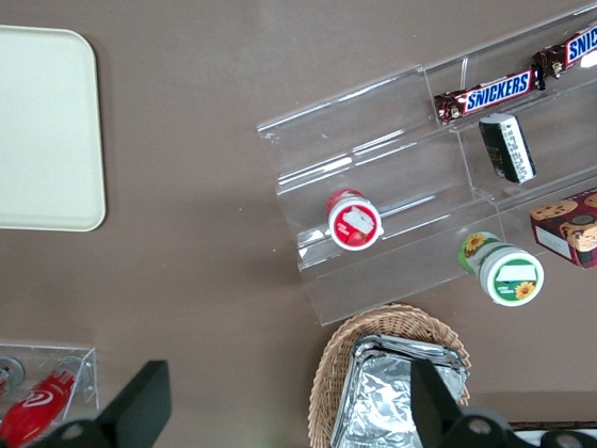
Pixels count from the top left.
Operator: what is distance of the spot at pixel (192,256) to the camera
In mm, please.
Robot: Its depth is about 616 millimeters.
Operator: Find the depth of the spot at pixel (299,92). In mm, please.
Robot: 550 millimeters.
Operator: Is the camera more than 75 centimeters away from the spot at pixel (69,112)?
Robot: No.
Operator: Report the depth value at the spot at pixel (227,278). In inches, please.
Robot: About 24.5 inches.
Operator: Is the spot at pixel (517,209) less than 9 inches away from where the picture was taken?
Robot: No.
